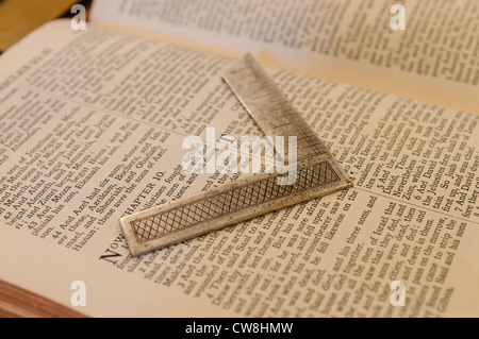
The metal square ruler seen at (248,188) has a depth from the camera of 0.235 metres.
